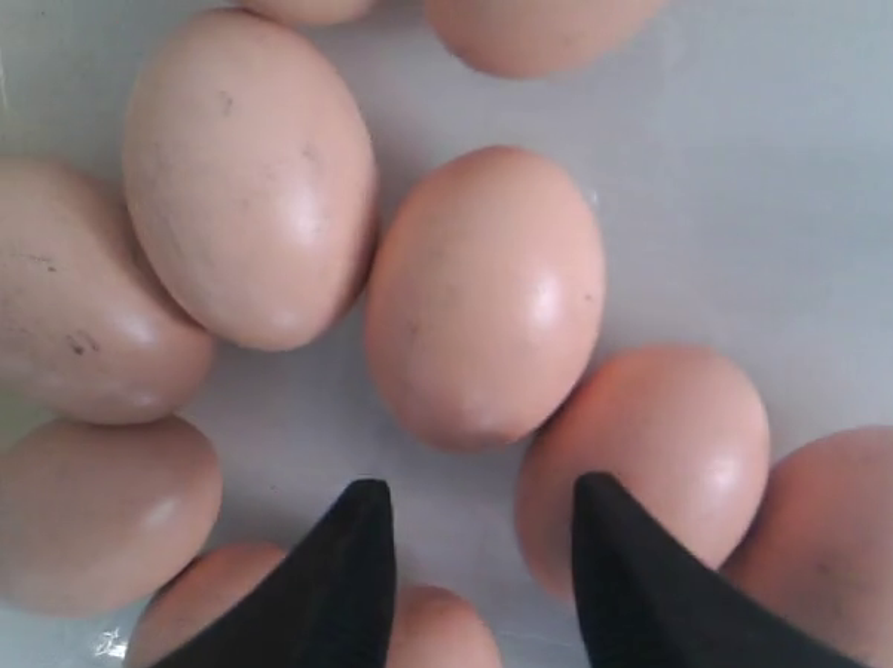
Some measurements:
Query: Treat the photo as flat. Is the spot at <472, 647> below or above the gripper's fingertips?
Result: below
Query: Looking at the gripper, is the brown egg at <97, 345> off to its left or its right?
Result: left
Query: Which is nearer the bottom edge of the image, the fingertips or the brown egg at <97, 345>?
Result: the fingertips
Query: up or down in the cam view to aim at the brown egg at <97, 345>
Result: up
